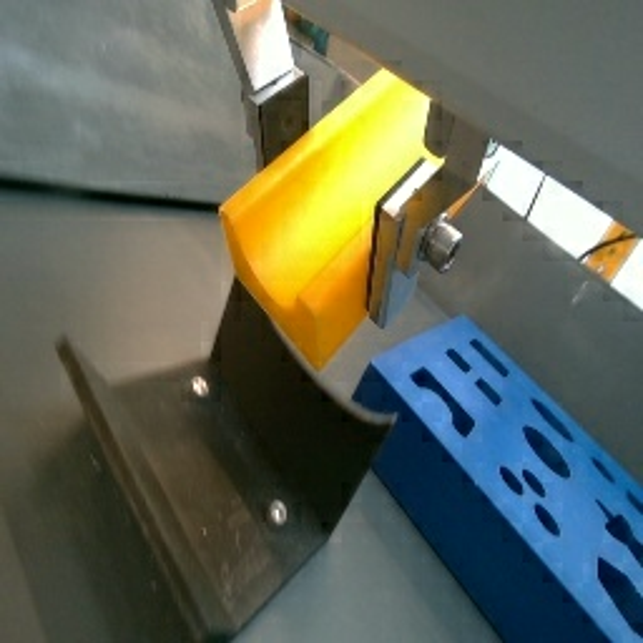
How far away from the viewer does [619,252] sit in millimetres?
527

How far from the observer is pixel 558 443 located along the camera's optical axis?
345 mm

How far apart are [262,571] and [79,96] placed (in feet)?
1.061

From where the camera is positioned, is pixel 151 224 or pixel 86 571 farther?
pixel 151 224

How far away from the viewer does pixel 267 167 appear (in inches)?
5.19

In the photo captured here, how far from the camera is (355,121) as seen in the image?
0.139m

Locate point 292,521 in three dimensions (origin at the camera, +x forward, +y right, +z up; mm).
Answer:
(214, -12, -82)

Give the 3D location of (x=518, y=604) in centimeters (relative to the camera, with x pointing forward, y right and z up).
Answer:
(23.2, 12.2, -12.7)

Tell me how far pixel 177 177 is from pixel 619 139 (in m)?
0.398

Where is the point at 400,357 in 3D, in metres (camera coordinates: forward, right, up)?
(0.303, 0.067, -0.021)

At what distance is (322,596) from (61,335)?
0.186 metres

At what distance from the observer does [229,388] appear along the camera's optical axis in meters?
0.258

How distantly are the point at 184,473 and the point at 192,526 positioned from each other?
0.023 metres

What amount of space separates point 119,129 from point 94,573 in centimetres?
29.8

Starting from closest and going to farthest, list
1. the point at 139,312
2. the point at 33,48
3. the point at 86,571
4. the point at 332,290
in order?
the point at 332,290, the point at 86,571, the point at 139,312, the point at 33,48

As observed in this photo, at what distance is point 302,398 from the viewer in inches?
8.74

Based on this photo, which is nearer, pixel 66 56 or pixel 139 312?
pixel 139 312

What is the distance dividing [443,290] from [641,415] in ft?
0.876

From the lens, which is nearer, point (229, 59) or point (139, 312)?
point (139, 312)

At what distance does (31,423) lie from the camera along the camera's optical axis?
187 mm

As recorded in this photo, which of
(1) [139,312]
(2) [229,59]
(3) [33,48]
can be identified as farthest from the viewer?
(2) [229,59]

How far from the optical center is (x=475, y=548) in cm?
24.4

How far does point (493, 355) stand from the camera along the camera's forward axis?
0.417m
